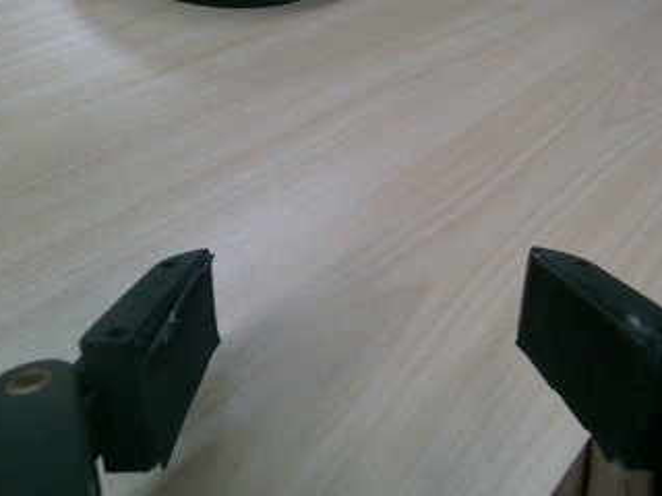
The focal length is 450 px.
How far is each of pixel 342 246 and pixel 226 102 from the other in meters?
0.070

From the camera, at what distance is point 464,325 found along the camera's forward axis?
5.91 inches

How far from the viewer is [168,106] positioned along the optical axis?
0.159 metres

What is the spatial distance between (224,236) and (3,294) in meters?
0.062

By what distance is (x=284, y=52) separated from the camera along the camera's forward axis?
185 mm

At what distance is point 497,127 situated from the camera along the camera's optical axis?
0.649 ft

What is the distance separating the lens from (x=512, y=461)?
0.134 metres

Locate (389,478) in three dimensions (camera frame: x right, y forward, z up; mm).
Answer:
(16, 123, -64)

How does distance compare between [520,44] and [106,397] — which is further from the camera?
[520,44]

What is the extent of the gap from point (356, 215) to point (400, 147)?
3.9cm

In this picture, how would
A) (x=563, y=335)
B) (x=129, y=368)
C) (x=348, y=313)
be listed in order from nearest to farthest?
(x=129, y=368) < (x=563, y=335) < (x=348, y=313)

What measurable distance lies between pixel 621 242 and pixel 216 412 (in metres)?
0.170

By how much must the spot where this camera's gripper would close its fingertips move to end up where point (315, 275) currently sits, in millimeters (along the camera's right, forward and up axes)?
(-13, 31, -1)

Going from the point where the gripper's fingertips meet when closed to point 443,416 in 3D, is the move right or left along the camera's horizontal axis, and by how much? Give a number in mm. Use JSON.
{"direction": "right", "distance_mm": 26}

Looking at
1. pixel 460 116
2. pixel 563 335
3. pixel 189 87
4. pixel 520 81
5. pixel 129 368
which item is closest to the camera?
pixel 129 368

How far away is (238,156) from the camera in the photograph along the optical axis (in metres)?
0.158

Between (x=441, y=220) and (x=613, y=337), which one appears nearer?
(x=613, y=337)

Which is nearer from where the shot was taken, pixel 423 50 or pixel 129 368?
pixel 129 368

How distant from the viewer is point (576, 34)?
0.247 m

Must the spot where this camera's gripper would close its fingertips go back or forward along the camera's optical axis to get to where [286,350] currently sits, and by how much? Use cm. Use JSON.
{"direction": "forward", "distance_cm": 1.8}

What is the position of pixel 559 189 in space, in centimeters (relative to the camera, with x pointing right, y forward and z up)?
(9.7, 19.0, 2.5)

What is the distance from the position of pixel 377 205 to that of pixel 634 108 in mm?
163

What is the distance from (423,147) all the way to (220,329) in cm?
10.7

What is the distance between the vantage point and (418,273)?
155 mm

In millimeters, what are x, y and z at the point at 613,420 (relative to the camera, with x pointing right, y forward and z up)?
(45, 72, -28)

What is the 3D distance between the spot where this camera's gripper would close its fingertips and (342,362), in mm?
34

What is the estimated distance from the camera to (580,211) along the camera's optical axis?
0.187m
